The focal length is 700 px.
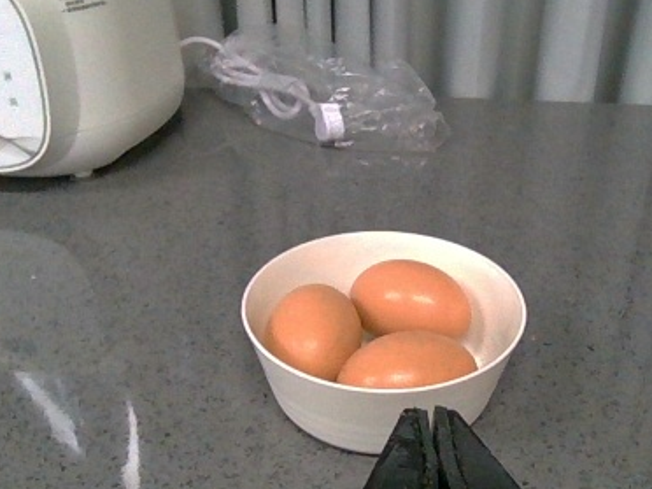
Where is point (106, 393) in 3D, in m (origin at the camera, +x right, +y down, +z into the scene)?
(-0.099, 0.067, 0.315)

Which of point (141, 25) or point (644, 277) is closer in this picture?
point (644, 277)

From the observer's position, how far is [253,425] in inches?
11.61

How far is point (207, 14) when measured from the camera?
0.696 meters

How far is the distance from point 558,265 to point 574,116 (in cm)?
27.9

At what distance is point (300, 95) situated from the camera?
1.951ft

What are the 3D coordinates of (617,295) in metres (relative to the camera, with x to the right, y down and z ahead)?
(0.161, 0.028, 0.377)

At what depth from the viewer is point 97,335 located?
0.355 metres

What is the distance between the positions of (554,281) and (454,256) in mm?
94

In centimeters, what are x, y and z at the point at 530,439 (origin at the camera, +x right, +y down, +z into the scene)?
(8.5, 8.1, 28.4)

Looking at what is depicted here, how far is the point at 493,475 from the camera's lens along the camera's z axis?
8.1 centimetres

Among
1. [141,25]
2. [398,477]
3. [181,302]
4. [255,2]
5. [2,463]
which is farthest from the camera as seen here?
[255,2]

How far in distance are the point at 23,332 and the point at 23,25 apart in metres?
0.195

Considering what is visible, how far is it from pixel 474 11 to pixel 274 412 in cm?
49.3

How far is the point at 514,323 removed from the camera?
287mm

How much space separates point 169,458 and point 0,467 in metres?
0.066

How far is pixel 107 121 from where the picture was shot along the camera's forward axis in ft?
1.630

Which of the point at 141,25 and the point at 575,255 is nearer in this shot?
the point at 575,255

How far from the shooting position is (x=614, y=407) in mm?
299

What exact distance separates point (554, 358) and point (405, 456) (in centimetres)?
26.7

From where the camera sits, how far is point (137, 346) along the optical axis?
0.346 meters

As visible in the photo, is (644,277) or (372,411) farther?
(644,277)

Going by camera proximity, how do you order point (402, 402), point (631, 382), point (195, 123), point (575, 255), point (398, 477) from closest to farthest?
point (398, 477) → point (402, 402) → point (631, 382) → point (575, 255) → point (195, 123)
